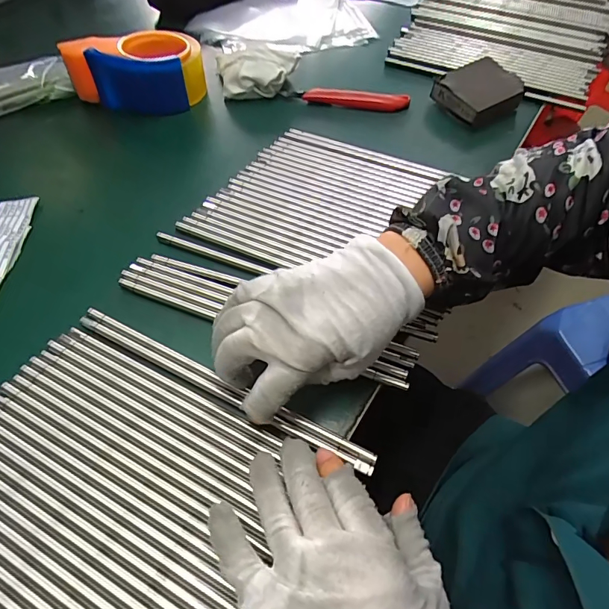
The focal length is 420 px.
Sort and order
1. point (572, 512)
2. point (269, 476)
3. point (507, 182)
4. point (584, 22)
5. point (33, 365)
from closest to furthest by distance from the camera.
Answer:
point (572, 512) → point (269, 476) → point (507, 182) → point (33, 365) → point (584, 22)

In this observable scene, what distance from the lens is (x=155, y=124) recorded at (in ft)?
1.600

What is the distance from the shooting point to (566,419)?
292 millimetres

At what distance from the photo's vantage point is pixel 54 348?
1.027ft

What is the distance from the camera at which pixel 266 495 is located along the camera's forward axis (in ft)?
0.777

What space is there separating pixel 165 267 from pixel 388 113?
0.314 meters

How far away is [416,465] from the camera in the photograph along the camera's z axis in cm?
42.6

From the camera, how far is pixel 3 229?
0.384 metres

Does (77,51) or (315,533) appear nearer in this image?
(315,533)

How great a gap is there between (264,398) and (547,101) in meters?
0.484

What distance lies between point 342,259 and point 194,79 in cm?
34.1

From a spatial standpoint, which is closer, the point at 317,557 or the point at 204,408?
the point at 317,557

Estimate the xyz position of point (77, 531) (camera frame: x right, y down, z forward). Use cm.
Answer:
(-13.5, 13.5, 24.8)

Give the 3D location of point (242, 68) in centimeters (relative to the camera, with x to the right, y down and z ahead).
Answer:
(-6.9, -26.6, 47.1)

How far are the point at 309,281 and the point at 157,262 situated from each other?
0.158 metres

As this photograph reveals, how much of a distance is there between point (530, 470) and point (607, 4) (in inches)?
24.43

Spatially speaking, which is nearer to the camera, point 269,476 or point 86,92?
point 269,476

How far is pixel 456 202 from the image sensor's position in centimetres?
27.1

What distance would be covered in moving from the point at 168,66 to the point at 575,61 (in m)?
0.490

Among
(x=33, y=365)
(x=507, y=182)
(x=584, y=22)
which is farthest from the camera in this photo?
(x=584, y=22)

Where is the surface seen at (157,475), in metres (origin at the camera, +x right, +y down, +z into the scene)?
(-0.093, 0.108, 0.265)

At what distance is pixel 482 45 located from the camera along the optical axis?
544mm

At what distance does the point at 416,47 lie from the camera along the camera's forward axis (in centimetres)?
55.3
